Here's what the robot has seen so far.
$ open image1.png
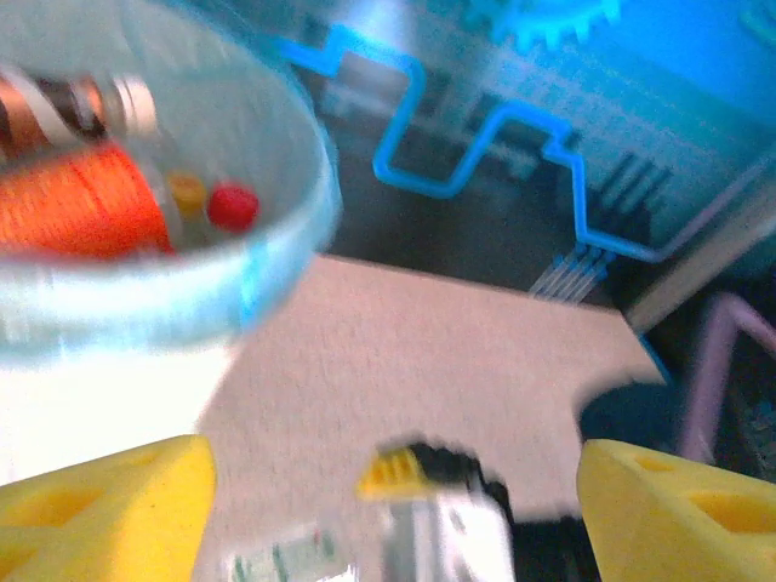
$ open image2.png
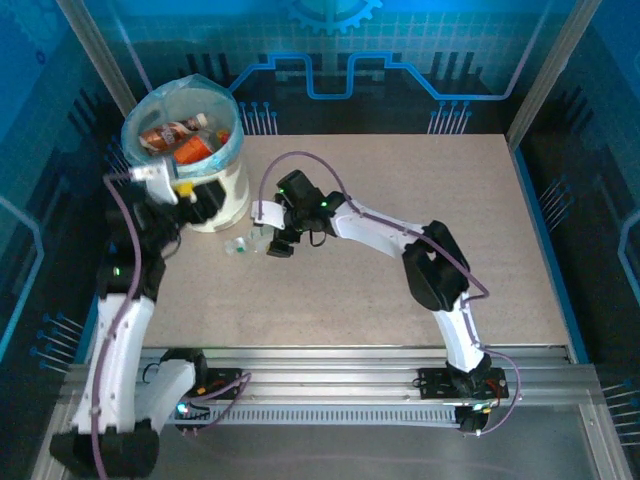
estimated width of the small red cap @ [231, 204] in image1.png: 3 centimetres
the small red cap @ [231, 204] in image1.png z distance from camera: 29 centimetres
